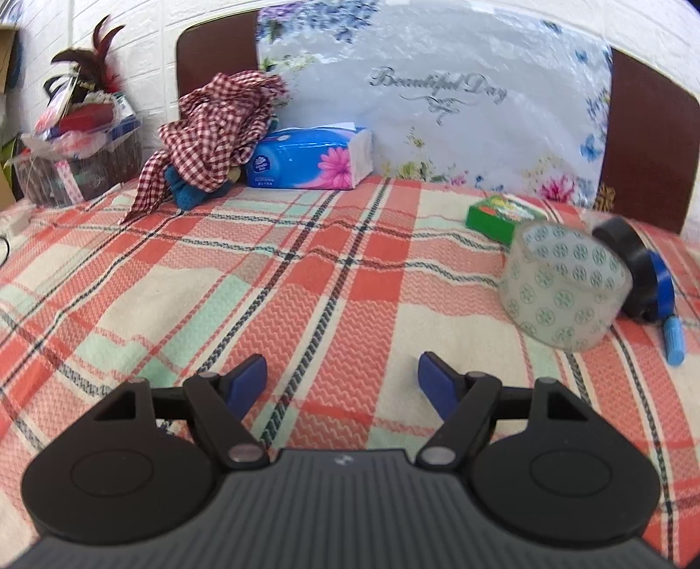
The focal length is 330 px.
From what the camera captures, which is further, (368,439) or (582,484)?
(368,439)

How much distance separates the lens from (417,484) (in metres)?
0.052

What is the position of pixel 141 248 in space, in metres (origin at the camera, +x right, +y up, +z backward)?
(-0.181, 0.032, -0.257)

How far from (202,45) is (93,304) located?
418 millimetres

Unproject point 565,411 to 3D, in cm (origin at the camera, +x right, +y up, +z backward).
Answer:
(6.1, -3.5, -6.9)

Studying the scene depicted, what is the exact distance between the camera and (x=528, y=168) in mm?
355

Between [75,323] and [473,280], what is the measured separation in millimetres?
285

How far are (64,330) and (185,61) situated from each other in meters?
0.448

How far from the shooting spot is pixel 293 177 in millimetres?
353

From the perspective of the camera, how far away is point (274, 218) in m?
0.291

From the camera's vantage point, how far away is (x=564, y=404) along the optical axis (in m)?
0.071

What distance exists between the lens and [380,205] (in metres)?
0.306

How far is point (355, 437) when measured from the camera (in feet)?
0.410

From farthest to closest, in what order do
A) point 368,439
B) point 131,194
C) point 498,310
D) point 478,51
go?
1. point 131,194
2. point 478,51
3. point 498,310
4. point 368,439

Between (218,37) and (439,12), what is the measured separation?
31.0 centimetres

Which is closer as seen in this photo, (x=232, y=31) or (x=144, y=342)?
(x=144, y=342)

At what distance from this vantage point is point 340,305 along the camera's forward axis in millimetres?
194
